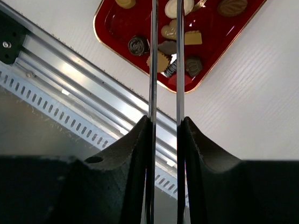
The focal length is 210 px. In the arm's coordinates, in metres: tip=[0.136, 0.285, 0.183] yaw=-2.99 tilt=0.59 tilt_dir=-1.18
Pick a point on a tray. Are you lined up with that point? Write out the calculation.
Tray: at (228, 33)
Where the gripper would land: (185, 75)
Offset right in the picture ≈ 0.054 m
Offset up in the picture ≈ 0.056 m
Picture right, in the arm's axes = (cos(yaw), sin(yaw)) = (cos(-2.99), sin(-2.99)) = (-0.989, -0.151)
Picture up, in the arm's axes = (-sin(yaw), cos(yaw)) = (0.151, -0.989)
Move = offset right × picture right + offset up × picture up = 0.054 × (-0.989, -0.151) + 0.056 × (0.151, -0.989) = (-0.045, -0.064) m
New position = tip + move = (0.136, 0.285) + (-0.045, -0.064) = (0.091, 0.221) m
Length of the move = √((-0.045)² + (-0.064)²) = 0.078 m
Lined up (within 0.02 m)? 0.078 ≥ 0.02, so no
